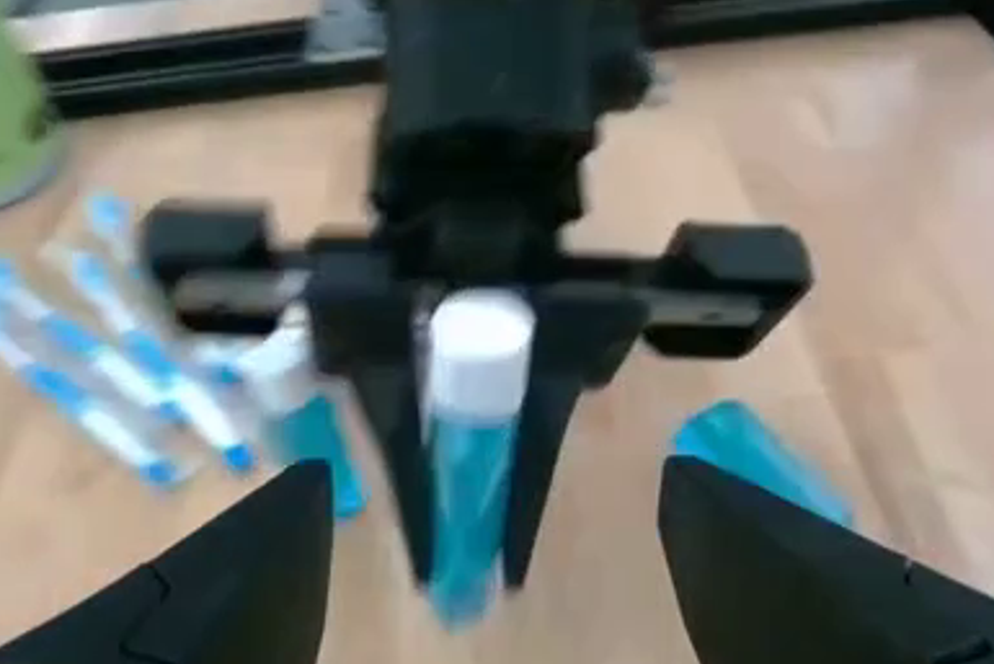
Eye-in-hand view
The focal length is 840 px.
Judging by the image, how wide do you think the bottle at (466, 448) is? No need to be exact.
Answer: About 2 cm.
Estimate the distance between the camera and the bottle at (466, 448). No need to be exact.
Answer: About 19 cm.
